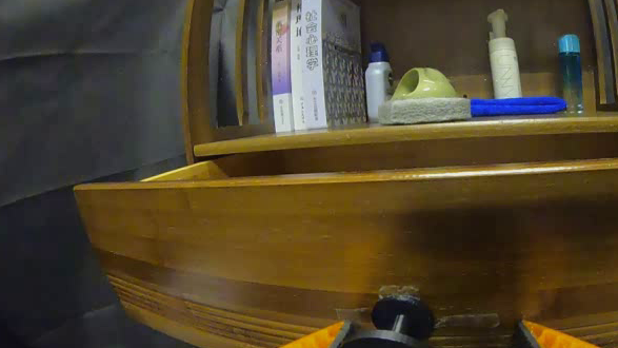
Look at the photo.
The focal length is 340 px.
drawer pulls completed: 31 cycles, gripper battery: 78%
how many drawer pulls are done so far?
31 drawer pull cycles are done.

the depth at the blue bottle @ (571, 71)? (Unit: meters) Answer in JSON.
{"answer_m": 0.385}

please estimate depth for the countertop stand books @ (323, 57)
(Unit: meters) Answer in JSON.
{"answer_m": 0.463}

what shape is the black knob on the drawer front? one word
Round

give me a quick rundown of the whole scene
A wooden drawer is pulled open, with the gripper's orange-tipped fingers near its front. On the shelf above are upright books, a few bottles, a yellow-green item on a fuzzy pale base and something blue and soft. Dark fabric hangs on the left.

Depth-wise, which is further back, the grey sponge @ (424, 108) or the blue cap @ (380, 52)? Answer in JSON.
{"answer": "blue cap"}

depth check: the white pump bottle @ (502, 57) vs the blue cloth @ (519, 105), which is farther
Answer in JSON.
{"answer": "white pump bottle"}

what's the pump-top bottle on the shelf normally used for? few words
Dispensing liquid or foam

